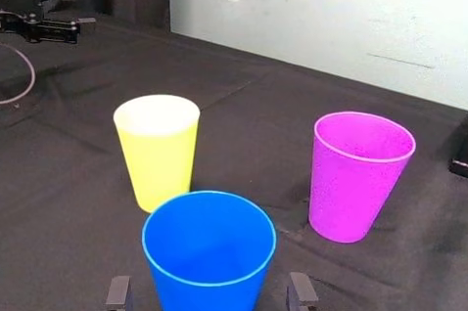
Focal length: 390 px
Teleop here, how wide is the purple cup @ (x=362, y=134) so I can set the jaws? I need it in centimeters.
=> The real-world width of the purple cup @ (x=362, y=134) is close to 5.6 cm.
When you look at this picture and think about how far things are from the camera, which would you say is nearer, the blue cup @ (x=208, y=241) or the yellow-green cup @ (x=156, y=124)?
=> From the camera's viewpoint, the closer of the blue cup @ (x=208, y=241) and the yellow-green cup @ (x=156, y=124) is the blue cup.
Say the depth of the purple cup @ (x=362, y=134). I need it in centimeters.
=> The distance between the lens and the purple cup @ (x=362, y=134) is 28.6 cm.
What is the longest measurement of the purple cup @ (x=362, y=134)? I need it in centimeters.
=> A ruler laid along the purple cup @ (x=362, y=134) would read about 9.4 cm.
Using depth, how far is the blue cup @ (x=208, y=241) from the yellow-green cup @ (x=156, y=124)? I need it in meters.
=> Between the blue cup @ (x=208, y=241) and the yellow-green cup @ (x=156, y=124), the distance is 0.127 m.
